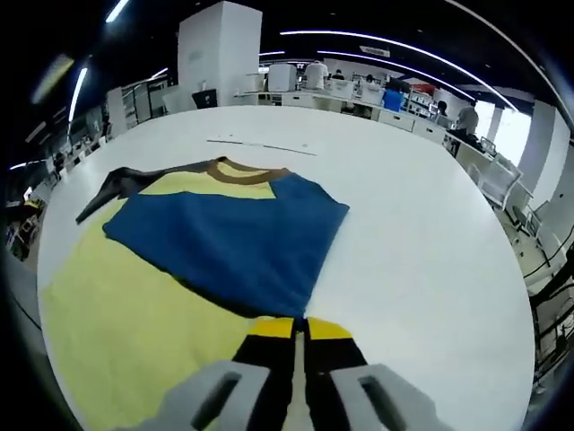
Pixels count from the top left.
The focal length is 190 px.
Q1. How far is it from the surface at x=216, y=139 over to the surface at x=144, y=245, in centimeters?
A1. Around 34.9cm.

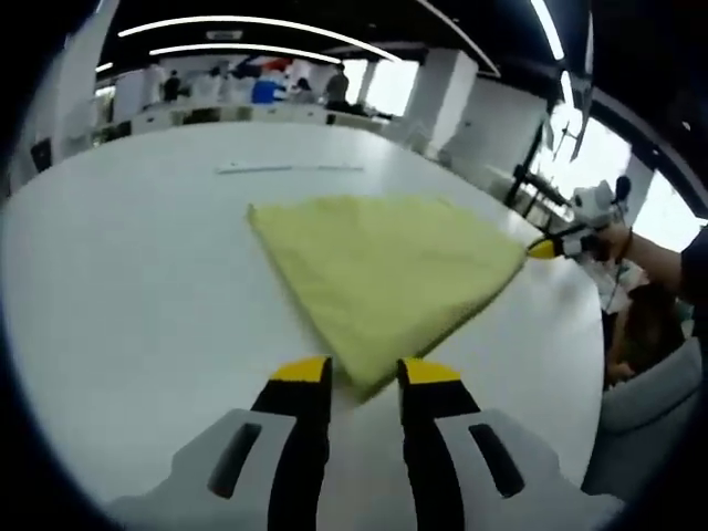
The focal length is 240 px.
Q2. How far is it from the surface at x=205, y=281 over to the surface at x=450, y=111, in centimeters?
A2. Around 459.9cm.

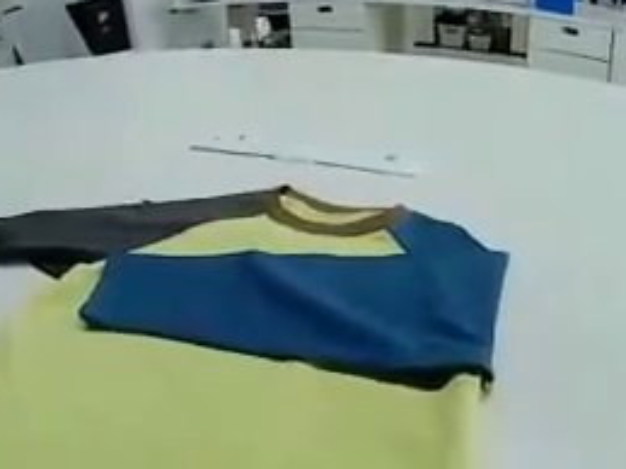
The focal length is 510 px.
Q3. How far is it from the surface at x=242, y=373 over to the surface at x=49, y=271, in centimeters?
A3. Around 23.2cm.

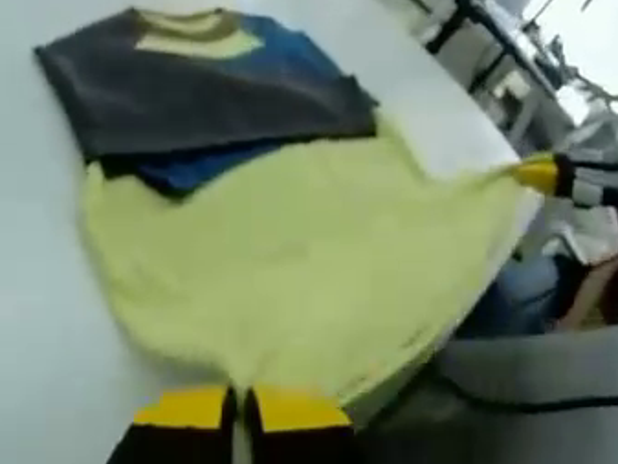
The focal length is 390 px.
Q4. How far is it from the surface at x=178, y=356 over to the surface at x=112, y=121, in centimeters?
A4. Around 17.4cm.

